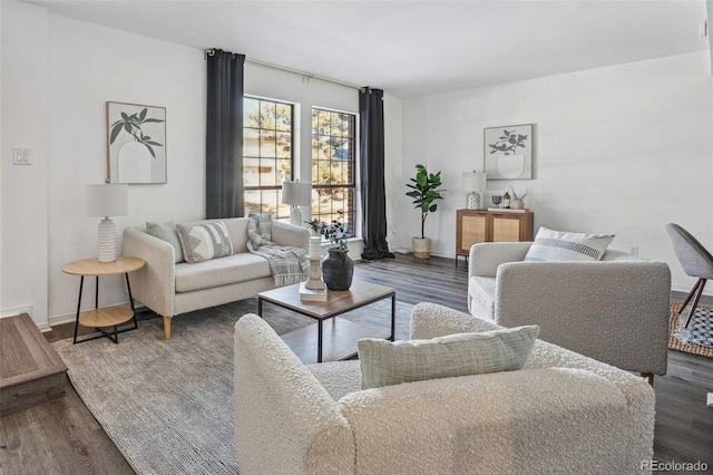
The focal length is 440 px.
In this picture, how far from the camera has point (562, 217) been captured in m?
5.57

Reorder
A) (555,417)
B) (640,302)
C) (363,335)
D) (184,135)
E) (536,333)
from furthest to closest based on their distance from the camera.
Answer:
(184,135), (363,335), (640,302), (536,333), (555,417)

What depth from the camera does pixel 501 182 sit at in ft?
19.8

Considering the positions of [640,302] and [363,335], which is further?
[363,335]

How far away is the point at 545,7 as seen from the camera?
3.35 metres

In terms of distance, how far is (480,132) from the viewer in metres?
6.19

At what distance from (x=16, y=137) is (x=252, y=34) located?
2.06 m

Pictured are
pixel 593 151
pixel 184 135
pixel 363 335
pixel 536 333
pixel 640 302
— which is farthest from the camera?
pixel 593 151

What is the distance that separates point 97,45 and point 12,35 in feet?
2.09

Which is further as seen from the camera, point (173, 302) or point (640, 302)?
point (173, 302)

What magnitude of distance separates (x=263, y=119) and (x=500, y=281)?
147 inches

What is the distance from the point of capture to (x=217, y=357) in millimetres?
2928

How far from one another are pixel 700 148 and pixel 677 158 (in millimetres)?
206

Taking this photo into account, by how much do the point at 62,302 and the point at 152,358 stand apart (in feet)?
4.44

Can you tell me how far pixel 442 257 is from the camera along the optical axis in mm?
6742

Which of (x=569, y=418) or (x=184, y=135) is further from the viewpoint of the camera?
(x=184, y=135)

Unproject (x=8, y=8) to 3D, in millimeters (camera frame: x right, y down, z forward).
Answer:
(-2515, -1654, 3160)

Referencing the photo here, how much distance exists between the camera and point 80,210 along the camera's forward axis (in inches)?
146

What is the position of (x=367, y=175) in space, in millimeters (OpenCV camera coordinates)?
(154, -898, 6355)

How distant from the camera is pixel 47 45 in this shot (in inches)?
135

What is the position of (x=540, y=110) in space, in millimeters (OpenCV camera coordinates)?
(2371, -1626, 5625)

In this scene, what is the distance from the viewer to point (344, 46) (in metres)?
4.32

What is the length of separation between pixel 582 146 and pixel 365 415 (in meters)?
5.42
